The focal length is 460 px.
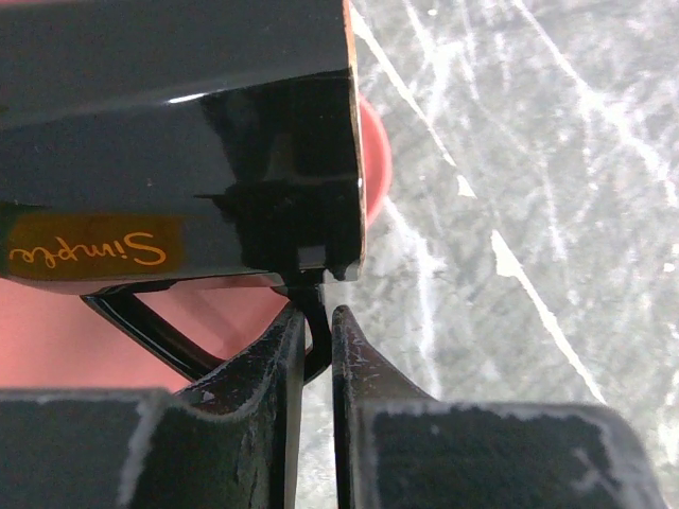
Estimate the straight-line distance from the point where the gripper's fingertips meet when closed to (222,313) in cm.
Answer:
4.5

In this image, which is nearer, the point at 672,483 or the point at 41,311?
the point at 41,311

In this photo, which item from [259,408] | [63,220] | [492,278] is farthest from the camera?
[492,278]

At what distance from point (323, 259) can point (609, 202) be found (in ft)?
0.583

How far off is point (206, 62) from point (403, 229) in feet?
0.405

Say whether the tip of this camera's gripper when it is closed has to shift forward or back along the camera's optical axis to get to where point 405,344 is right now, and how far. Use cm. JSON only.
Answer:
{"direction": "forward", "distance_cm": 4.4}

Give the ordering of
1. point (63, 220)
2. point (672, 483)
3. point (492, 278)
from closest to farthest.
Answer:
point (63, 220)
point (492, 278)
point (672, 483)

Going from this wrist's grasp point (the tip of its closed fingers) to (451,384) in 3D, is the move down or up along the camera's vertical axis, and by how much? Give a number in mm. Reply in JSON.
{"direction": "down", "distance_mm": 38}

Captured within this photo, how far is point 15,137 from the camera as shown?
0.278 feet

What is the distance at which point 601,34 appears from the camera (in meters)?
0.214

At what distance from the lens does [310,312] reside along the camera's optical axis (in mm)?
123

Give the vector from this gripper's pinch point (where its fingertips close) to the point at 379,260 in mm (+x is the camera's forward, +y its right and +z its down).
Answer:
(41, 23, -16)

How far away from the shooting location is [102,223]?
3.71 inches

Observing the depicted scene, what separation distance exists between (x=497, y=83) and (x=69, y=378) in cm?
20.8

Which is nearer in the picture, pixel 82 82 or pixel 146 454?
pixel 146 454

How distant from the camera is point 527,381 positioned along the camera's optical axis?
0.207 metres

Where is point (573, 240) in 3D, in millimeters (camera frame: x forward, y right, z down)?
(212, 109, -7)

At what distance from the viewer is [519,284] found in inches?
8.08

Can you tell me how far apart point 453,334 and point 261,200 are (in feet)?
0.436

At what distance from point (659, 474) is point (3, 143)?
29.3 centimetres

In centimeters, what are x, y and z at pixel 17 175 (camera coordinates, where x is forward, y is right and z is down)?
(8.9, -6.3, -1.5)

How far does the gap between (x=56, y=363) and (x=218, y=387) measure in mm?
113

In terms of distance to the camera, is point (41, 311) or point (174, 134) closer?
point (174, 134)

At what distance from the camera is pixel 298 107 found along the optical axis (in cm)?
8.2

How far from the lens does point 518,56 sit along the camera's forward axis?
0.204 meters

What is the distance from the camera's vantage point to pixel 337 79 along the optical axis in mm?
80

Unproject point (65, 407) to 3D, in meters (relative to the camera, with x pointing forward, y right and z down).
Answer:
(0.034, -0.021, 0.011)
